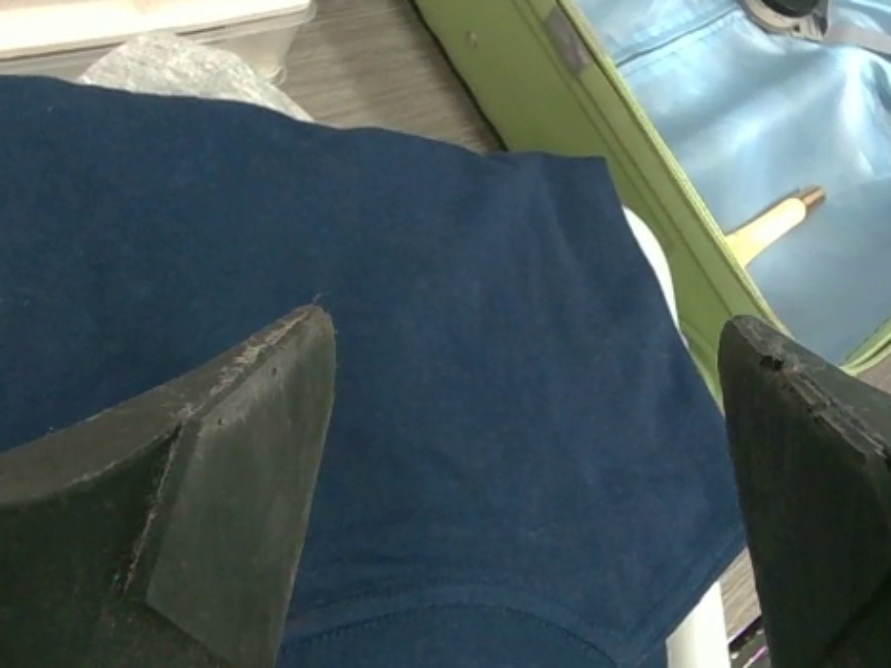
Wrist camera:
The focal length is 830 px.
Input: Is the gripper currently to the right of the navy garment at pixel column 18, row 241, so that it must move left? (Y/N)
Output: Y.
Input: How far forward along the tool axis does the navy garment sit relative to the gripper's fingertips?
Output: 53 mm.
